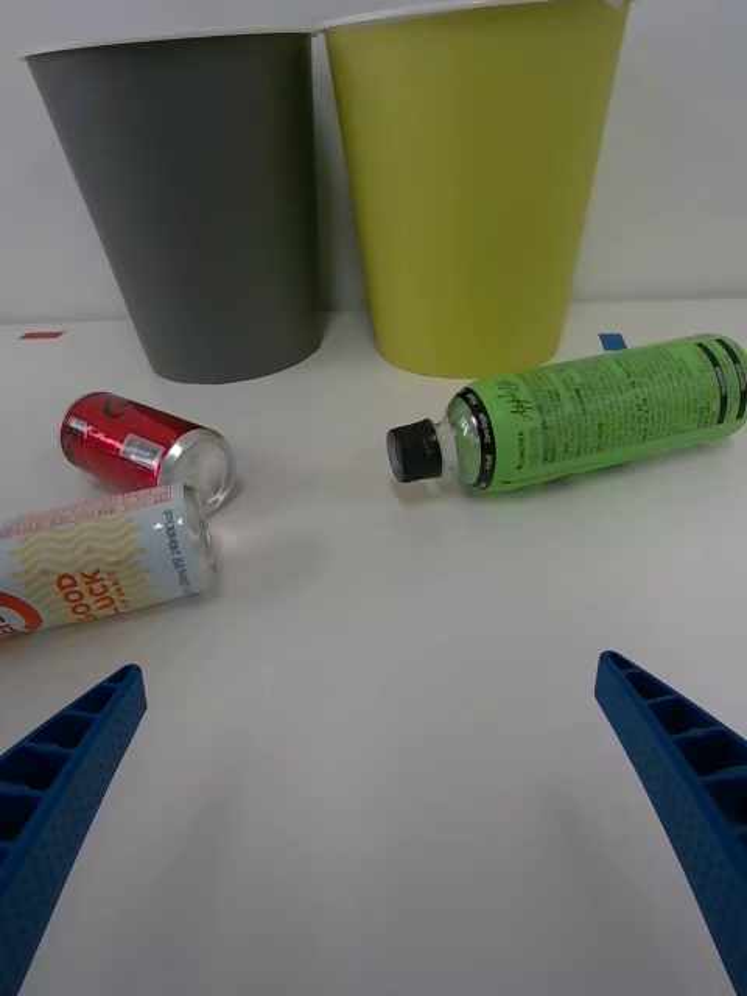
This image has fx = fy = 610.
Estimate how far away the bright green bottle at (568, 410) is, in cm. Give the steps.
Actual span ≈ 6.3 cm
Edges: (557, 362), (583, 475)
Span in pixels = √((583 − 557)² + (475 − 362)²) = 116 px
Depth = focal length × actual span ÷ span in pixels = 610 × 6.3 ÷ 116 = 33.1 cm
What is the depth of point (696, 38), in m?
0.47
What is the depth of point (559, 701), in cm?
23.4
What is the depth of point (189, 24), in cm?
50.2
